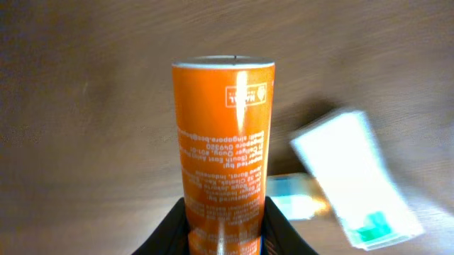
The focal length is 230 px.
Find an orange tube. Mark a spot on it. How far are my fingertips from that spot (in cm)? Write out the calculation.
Where the fingertips would meet: pixel (225, 209), depth ≈ 9.5 cm
Orange tube: pixel (223, 83), depth ≈ 5.8 cm
Ahead = object depth - fingertip depth = 5.8 - 9.5 = -3.7 cm
Right of the fingertips ≈ 0.0 cm
Down from the fingertips ≈ -4.5 cm
Straight-line distance = √(ahead² + right² + down²) = √((-3.7)² + 0.0² + (-4.5)²) = 5.8 cm
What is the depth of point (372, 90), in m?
0.210
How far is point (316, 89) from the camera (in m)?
0.218
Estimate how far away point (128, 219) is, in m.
0.287
